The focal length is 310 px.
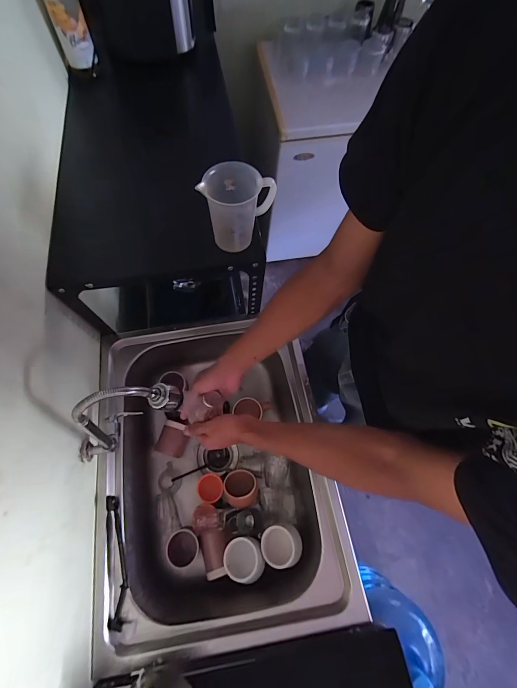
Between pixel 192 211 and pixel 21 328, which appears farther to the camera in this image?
pixel 192 211

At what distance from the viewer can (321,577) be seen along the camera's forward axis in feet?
2.126

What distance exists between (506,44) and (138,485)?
0.965m

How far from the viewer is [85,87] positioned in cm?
74.4

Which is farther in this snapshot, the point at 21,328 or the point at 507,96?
the point at 21,328

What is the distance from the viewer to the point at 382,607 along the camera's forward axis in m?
0.982

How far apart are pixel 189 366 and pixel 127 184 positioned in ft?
2.637

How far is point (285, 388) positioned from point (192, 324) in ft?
1.122

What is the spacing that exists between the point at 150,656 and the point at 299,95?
1.516m

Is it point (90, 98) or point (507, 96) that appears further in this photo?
point (90, 98)

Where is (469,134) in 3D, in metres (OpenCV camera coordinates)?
(0.169, -0.170, 0.250)

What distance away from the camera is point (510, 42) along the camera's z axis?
198 mm

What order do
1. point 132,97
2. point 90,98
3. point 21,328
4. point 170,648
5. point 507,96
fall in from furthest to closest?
1. point 132,97
2. point 90,98
3. point 170,648
4. point 21,328
5. point 507,96

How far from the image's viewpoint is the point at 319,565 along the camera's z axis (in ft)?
2.168

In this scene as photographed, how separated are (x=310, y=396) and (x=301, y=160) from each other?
0.916 metres

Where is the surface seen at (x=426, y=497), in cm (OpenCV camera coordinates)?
(17.4, 15.7, 36.1)

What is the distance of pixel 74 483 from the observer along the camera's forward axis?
1.870 feet

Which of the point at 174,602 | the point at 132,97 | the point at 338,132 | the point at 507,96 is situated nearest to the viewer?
the point at 507,96

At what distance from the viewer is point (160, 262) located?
2.444 feet

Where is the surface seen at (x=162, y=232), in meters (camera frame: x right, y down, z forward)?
(-0.225, -0.264, 0.690)

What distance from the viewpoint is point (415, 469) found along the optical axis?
0.374 meters

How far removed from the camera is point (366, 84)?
3.505ft

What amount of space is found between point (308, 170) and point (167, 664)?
1425 mm
